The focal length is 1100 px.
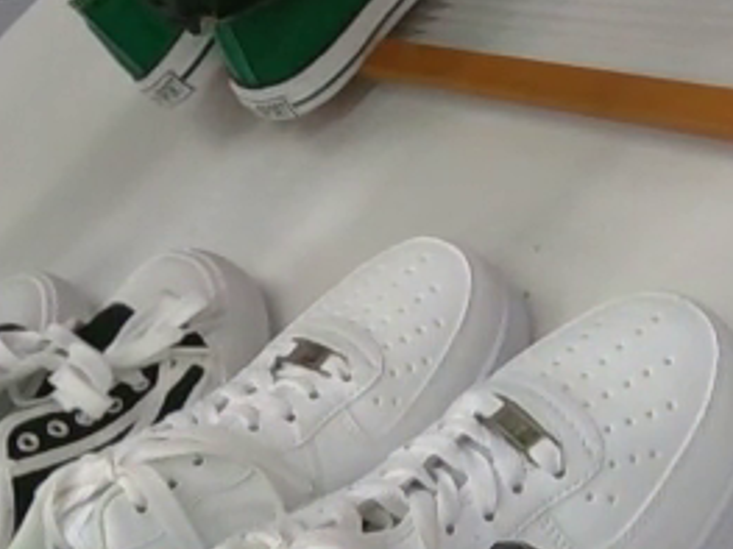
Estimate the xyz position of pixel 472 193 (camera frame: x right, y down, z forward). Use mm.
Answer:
(47, -36, 527)

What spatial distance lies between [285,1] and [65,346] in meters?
0.204

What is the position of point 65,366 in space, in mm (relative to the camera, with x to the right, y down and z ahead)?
(-128, 38, 454)

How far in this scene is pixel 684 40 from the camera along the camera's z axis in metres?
0.529

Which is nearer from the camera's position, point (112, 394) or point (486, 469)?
point (486, 469)

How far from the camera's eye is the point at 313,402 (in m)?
0.391

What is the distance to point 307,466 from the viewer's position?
38.1cm

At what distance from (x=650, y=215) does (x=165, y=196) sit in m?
0.274

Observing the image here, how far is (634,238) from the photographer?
1.552 ft

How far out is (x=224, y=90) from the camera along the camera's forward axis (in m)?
0.666

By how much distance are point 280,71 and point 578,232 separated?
17.4cm

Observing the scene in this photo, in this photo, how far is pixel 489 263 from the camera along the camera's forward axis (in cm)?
45.0

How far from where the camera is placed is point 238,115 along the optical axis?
2.119 ft

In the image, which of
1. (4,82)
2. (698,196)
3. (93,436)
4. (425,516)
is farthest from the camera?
(4,82)

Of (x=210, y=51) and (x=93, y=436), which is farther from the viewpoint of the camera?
(x=210, y=51)

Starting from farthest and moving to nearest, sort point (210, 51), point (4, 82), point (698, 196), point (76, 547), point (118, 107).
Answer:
point (4, 82) → point (118, 107) → point (210, 51) → point (698, 196) → point (76, 547)

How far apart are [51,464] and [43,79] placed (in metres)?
0.422

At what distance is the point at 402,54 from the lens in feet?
1.900

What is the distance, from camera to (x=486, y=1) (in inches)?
23.91

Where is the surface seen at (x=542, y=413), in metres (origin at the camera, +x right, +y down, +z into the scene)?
(0.054, 0.044, 0.353)

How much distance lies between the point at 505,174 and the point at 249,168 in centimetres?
15.2

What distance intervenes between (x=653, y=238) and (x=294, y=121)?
0.226 m

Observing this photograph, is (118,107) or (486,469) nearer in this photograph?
(486,469)
